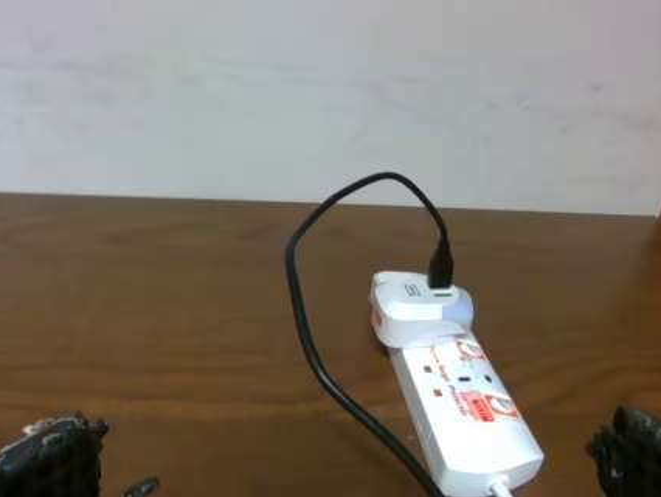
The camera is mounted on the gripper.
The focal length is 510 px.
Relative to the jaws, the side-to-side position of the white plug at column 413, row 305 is five centimetres right.
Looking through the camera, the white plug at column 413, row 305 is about thirty-five centimetres away.
